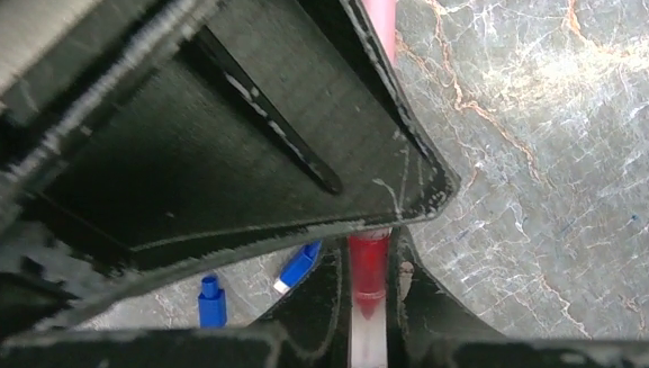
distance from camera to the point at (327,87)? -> 9.6cm
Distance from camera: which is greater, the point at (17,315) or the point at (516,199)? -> the point at (516,199)
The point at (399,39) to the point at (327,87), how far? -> 15.5cm
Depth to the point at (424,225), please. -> 27.0cm
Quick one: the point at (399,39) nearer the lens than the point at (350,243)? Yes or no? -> no
